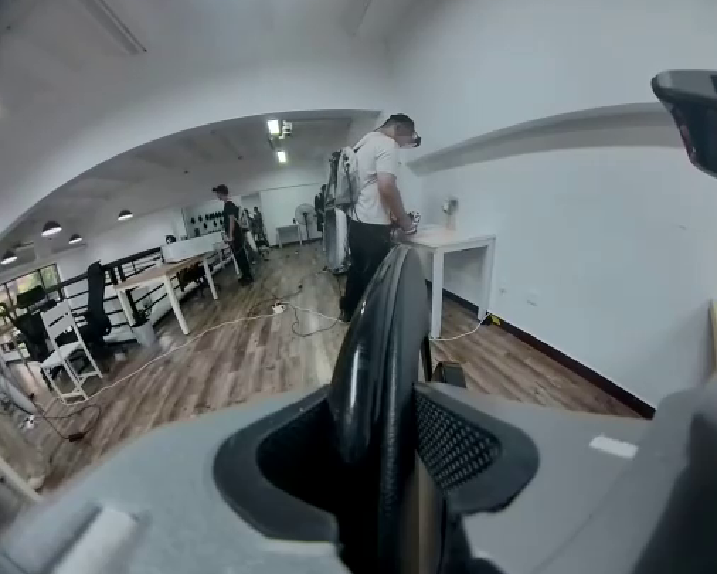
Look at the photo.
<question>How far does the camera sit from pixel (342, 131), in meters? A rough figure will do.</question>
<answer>about 4.53 m</answer>
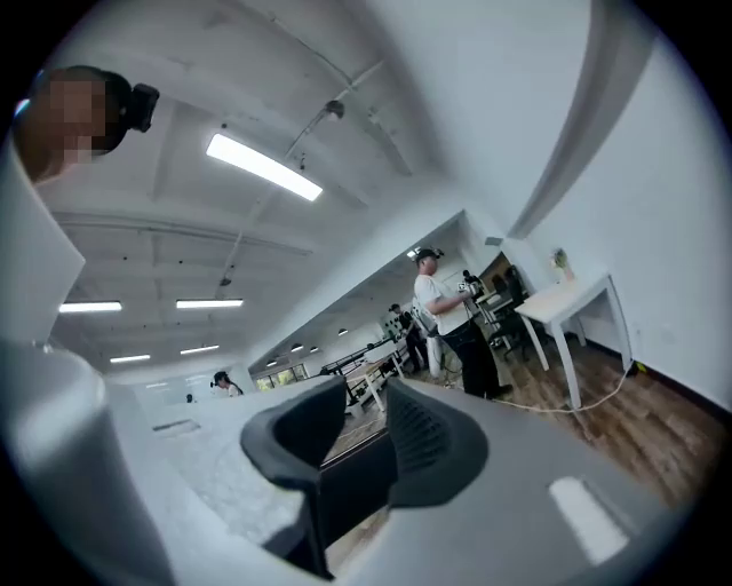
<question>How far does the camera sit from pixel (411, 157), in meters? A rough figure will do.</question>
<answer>about 2.22 m</answer>
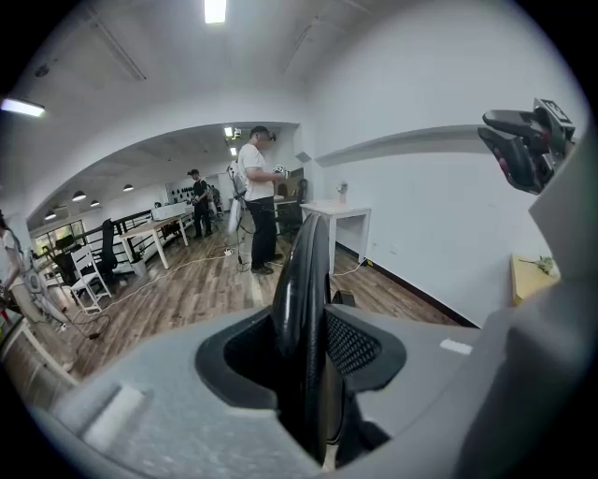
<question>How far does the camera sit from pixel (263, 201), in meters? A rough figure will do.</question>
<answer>about 1.53 m</answer>
